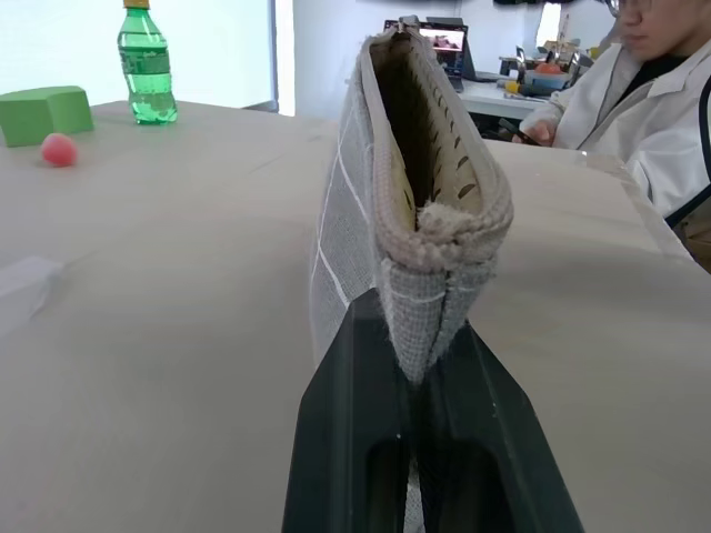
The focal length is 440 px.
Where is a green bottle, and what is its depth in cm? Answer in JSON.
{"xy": [141, 41], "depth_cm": 55.7}
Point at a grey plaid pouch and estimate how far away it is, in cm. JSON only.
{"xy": [393, 185], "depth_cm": 6.8}
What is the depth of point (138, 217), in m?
0.334
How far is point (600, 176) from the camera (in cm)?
49.7
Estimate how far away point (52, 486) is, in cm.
14.2
